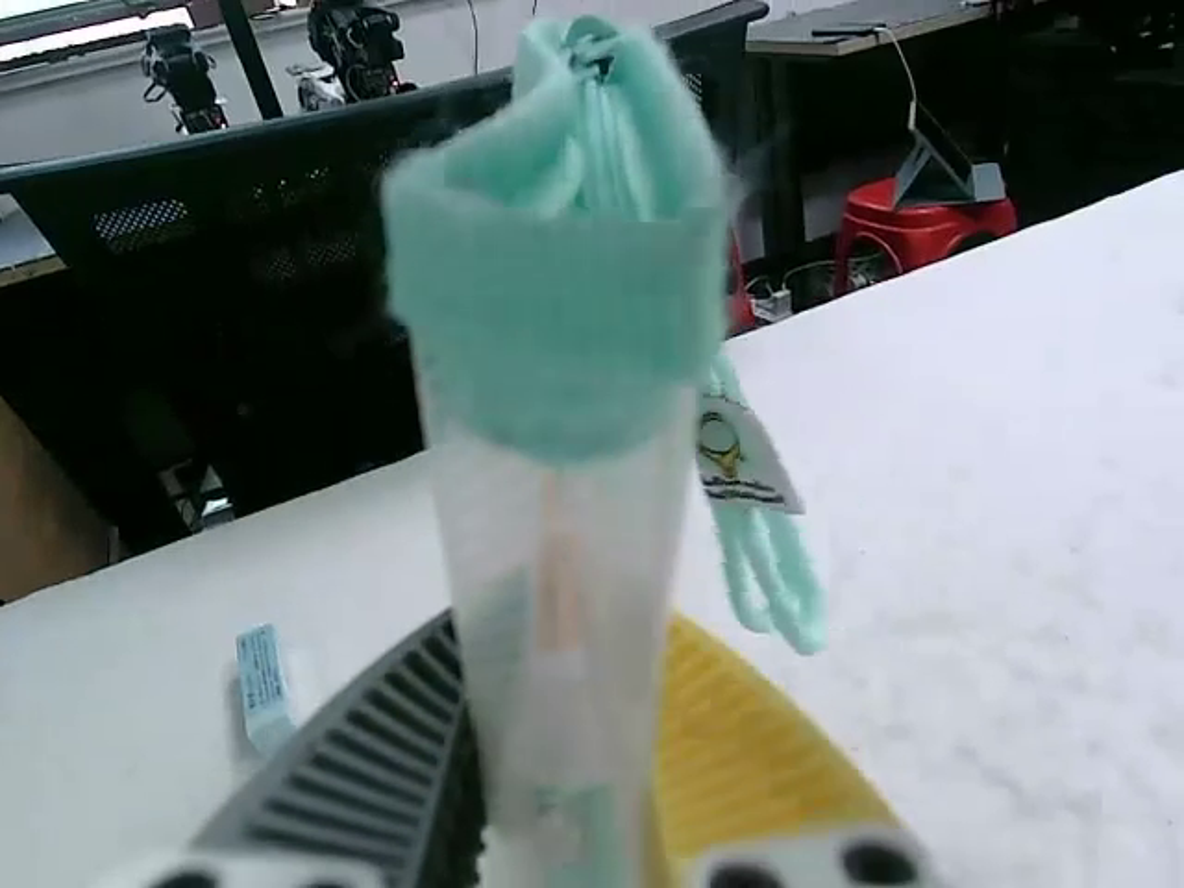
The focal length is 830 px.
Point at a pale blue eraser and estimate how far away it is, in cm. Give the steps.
Location: (269, 720)
Edge pixels: (240, 694), (287, 685)
Apparent span = √((287 - 240)² + (694 - 685)²) = 48 px
Physical span ≈ 1.9 cm
Depth = focal length · physical span / apparent span = 830 · 1.9 / 48 = 32.9 cm
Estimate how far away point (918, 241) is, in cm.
164.2
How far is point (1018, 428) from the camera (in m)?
0.39
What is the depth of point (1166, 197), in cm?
58.9
